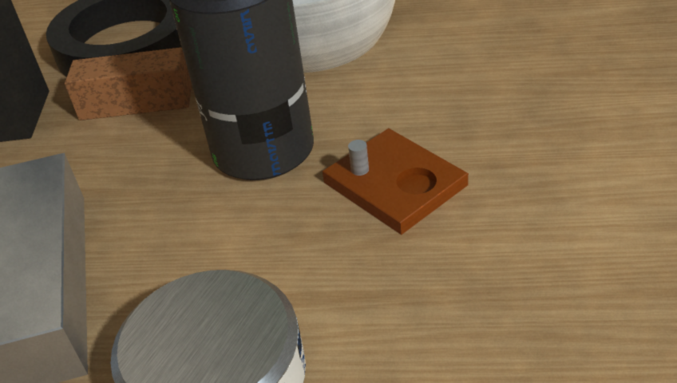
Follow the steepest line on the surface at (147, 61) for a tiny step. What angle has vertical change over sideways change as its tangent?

0°

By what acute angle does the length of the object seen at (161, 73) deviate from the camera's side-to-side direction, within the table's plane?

3°

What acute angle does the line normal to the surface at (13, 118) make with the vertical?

90°

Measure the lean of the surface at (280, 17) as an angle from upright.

0°

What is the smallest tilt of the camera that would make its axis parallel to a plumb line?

48°

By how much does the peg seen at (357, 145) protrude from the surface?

1.8 centimetres

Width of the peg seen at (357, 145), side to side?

1.1 centimetres

